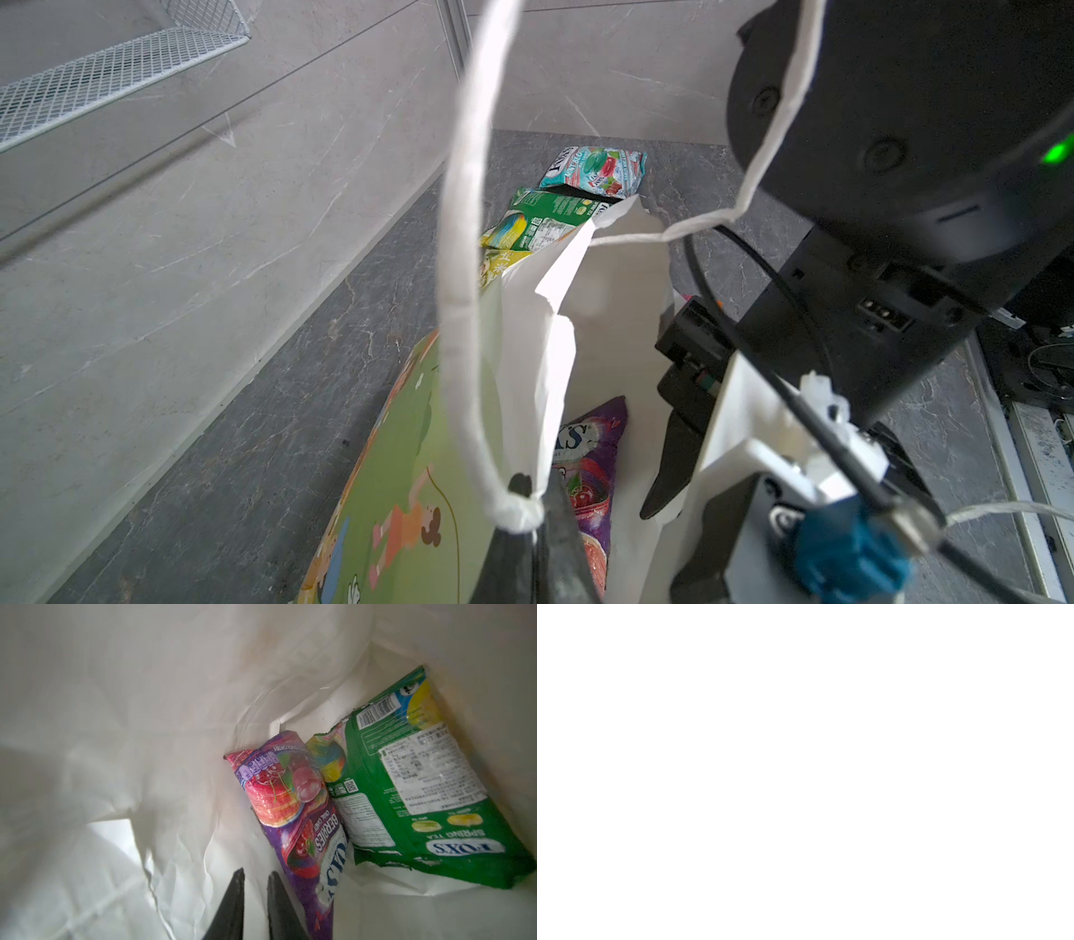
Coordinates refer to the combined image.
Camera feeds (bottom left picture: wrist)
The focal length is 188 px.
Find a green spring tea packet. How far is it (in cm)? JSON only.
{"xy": [421, 792], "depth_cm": 14.8}
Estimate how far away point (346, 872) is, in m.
0.21
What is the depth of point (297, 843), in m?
0.15
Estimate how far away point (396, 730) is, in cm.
15.1
